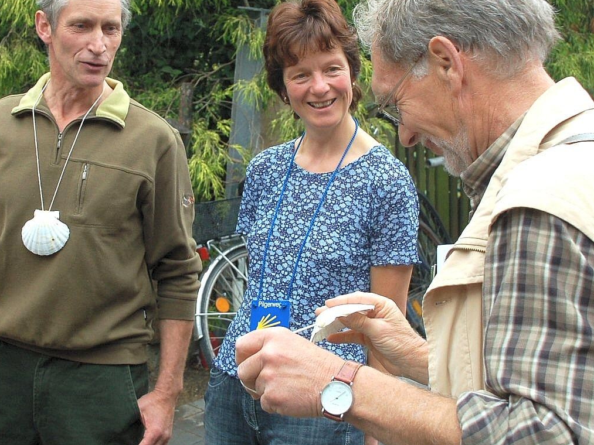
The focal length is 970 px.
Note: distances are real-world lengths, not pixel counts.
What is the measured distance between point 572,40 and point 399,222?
14.8 feet

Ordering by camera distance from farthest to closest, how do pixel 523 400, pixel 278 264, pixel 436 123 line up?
1. pixel 278 264
2. pixel 436 123
3. pixel 523 400

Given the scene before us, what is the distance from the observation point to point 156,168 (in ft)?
9.12

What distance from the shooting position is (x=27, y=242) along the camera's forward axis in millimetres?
2642

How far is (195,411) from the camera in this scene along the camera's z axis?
516cm

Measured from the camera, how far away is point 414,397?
4.97ft

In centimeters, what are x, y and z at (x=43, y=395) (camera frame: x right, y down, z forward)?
(-71, 49, 270)

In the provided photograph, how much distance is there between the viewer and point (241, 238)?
5.27 metres

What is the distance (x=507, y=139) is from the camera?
165cm

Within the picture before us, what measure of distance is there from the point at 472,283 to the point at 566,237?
0.60ft

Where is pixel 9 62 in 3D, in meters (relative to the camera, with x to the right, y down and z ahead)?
(-1.56, -0.87, 5.12)

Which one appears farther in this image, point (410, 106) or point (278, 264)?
point (278, 264)

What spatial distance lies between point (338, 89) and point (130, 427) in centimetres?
114

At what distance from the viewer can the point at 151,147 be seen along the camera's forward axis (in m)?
2.76

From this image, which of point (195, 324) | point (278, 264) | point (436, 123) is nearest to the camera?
point (436, 123)

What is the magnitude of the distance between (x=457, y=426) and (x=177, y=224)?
1.53 metres

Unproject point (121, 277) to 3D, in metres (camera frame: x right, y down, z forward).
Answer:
(-0.49, 0.16, 2.71)

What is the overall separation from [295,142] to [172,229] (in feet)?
1.53

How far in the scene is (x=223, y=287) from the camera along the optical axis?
17.2 feet

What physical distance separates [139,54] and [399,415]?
4542mm

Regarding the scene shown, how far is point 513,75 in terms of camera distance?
1655 mm

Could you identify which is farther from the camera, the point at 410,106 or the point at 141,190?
the point at 141,190

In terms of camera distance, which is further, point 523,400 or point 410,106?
point 410,106
